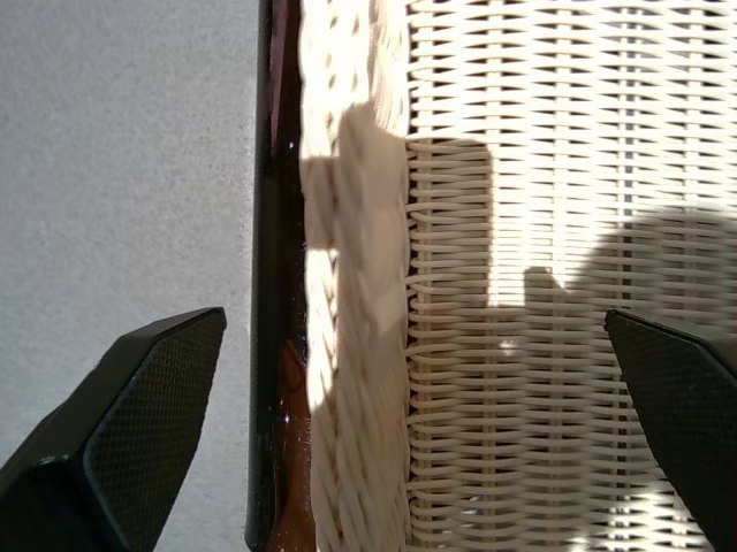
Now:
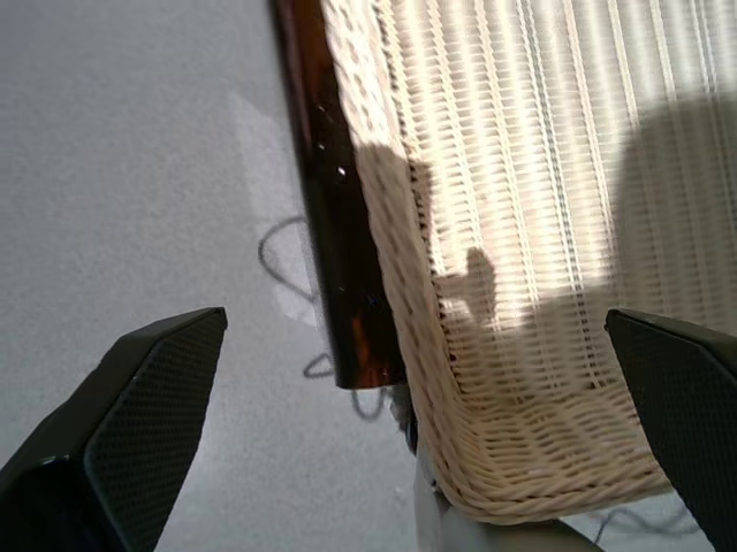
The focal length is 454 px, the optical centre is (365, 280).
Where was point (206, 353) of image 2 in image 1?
on the gripper
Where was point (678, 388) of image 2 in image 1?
on the gripper
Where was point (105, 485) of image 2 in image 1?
on the gripper
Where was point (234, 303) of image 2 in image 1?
hidden
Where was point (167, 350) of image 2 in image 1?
on the gripper
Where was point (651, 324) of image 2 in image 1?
on the gripper
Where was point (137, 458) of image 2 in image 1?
on the gripper
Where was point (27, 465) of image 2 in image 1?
on the gripper
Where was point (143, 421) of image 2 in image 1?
on the gripper
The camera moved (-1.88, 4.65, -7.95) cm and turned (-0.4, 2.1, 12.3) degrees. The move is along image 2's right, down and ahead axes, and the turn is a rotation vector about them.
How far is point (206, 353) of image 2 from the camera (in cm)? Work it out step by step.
In image 1: it moves with the camera, so can't triangulate
Estimated depth ≈ 10.1 cm
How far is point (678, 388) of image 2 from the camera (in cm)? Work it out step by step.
In image 1: it moves with the camera, so can't triangulate
Estimated depth ≈ 8.2 cm
